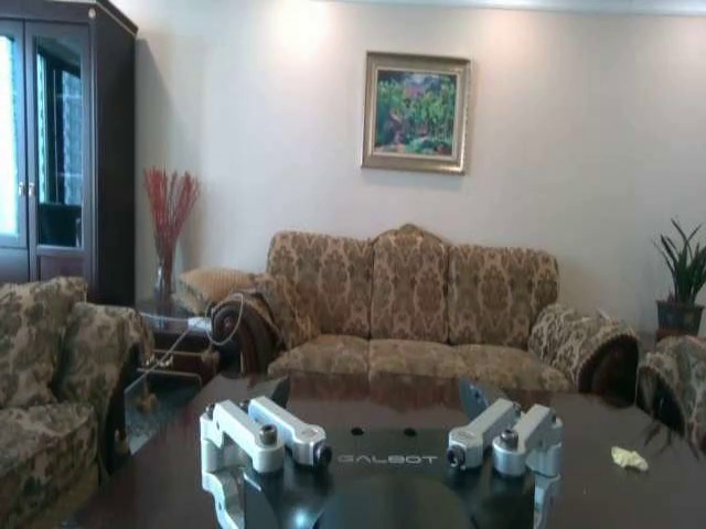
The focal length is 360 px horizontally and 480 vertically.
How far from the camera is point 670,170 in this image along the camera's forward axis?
2724 mm

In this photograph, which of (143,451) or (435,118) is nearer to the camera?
(143,451)

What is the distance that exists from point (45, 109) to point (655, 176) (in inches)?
174.50

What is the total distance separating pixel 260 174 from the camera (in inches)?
110.65

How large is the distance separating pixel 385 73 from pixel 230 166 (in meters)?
1.322

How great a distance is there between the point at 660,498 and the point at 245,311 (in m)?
1.724

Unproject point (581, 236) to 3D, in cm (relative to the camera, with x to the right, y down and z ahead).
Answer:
(172.9, -17.0, 275.6)

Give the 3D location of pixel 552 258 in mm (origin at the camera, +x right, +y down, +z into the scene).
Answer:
(1343, -38, 2472)

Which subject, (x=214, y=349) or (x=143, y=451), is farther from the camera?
(x=214, y=349)

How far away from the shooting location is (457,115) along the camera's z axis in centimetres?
273.1

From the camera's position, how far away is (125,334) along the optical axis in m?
1.445

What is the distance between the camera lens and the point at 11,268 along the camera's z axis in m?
2.461

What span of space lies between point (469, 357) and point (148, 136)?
8.828ft

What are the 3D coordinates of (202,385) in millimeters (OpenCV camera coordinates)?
(-884, 509, 2025)

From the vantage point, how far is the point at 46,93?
2434 millimetres

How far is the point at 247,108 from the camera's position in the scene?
9.165 feet

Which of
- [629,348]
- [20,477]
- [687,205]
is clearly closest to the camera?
[20,477]

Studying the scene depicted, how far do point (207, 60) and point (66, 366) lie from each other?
2.067 metres

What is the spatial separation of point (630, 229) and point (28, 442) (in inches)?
140.37

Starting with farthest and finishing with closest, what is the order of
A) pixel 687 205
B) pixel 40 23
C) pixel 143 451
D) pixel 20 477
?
pixel 687 205 → pixel 40 23 → pixel 20 477 → pixel 143 451

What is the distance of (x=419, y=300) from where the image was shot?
2.472 meters

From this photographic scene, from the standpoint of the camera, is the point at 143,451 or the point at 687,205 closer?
the point at 143,451

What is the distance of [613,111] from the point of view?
8.928ft
